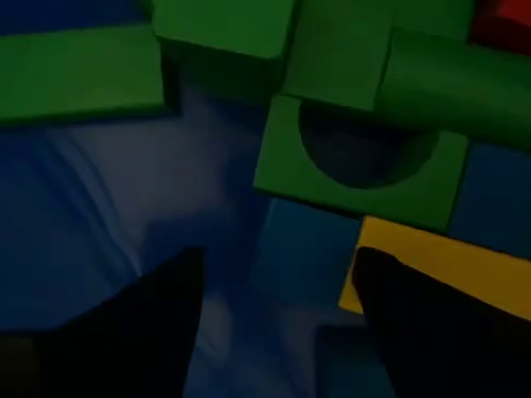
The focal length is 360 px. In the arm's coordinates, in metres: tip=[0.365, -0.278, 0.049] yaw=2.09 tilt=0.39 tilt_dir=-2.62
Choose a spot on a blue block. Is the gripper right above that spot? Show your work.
Blue block: at (513, 187)
Where the gripper would land: (282, 259)
Error right in the picture ≈ 0.068 m
Error up in the picture ≈ 0.022 m
Picture right, in the arm's axes = (cos(yaw), sin(yaw)) = (cos(2.09), sin(2.09)) = (-0.496, 0.868)
Picture up, in the arm's axes = (-sin(yaw), cos(yaw)) = (-0.868, -0.496)
Move = error right * picture right + error up * picture up = 0.068 * (-0.496, 0.868) + 0.022 * (-0.868, -0.496) = (-0.053, 0.048) m
New position = tip + move = (0.365, -0.278) + (-0.053, 0.048) = (0.312, -0.230) m
Distance to move = sqrt((-0.053)^2 + 0.048^2) = 0.072 m
Lined up (within 0.02 m)? 0.072 >= 0.02, so no
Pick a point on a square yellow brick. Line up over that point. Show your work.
Square yellow brick: at (511, 282)
Where the gripper would land: (282, 259)
Error right in the picture ≈ 0.065 m
Error up in the picture ≈ -0.005 m
Picture right, in the arm's axes = (cos(yaw), sin(yaw)) = (cos(2.09), sin(2.09)) = (-0.496, 0.868)
Picture up, in the arm's axes = (-sin(yaw), cos(yaw)) = (-0.868, -0.496)
Move = error right * picture right + error up * picture up = 0.065 * (-0.496, 0.868) + (-0.005) * (-0.868, -0.496) = (-0.028, 0.059) m
New position = tip + move = (0.365, -0.278) + (-0.028, 0.059) = (0.337, -0.219) m
Distance to move = sqrt((-0.028)^2 + 0.059^2) = 0.065 m
Lined up already (within 0.02 m)? 0.065 >= 0.02, so no
